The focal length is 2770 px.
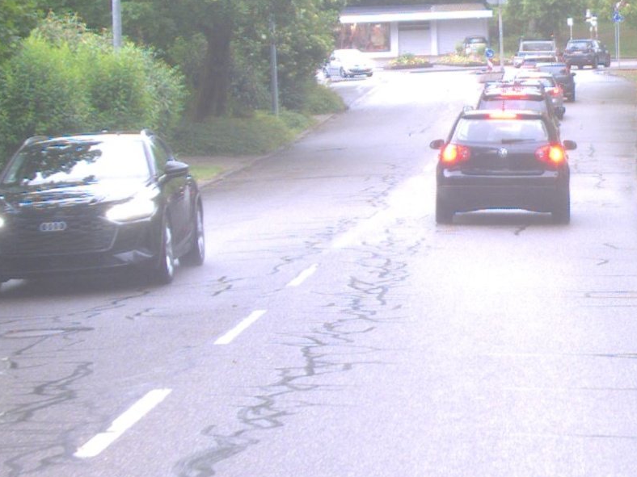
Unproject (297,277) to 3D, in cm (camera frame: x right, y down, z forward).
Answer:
(-19, 35, 2503)

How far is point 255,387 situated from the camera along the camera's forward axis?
15.4 m

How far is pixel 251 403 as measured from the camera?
48.3 feet

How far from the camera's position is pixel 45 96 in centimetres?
4130

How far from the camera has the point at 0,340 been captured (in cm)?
1993

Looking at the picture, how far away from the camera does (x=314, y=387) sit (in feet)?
51.9

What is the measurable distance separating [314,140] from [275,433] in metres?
61.4

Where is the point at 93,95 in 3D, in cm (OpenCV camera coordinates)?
(-338, -213, 4182)

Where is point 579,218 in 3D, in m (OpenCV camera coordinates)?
(3.33, -0.25, 35.32)

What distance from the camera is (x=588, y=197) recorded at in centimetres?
3490

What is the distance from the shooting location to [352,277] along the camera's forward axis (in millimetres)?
24726

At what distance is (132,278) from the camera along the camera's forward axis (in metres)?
26.2

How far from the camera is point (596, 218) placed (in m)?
35.4
